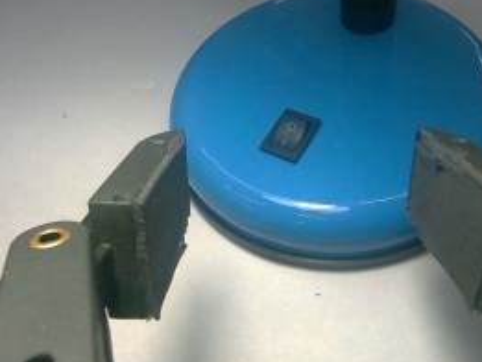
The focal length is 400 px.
Side to side, the width of the black rocker switch seen at 290,135 is about 0.015 m.
Along the camera's viewing axis, the black rocker switch seen at 290,135 is 0.146 m out.
